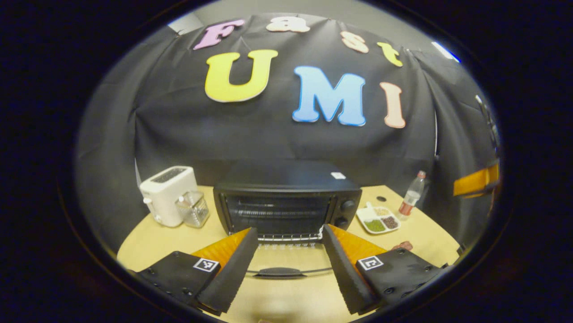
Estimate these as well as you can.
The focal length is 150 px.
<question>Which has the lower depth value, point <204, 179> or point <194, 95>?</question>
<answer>That's point <194, 95>.</answer>
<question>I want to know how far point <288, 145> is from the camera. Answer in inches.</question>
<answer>24.3 inches, roughly.</answer>
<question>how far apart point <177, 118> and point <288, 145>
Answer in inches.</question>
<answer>My estimate is 22.7 inches.</answer>
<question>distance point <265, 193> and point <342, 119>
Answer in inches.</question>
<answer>Close to 20.8 inches.</answer>
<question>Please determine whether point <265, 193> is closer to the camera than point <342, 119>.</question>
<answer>Yes.</answer>
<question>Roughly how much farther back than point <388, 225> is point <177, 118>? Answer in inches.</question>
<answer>About 5.8 inches.</answer>
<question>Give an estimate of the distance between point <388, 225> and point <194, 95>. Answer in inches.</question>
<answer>My estimate is 39.6 inches.</answer>
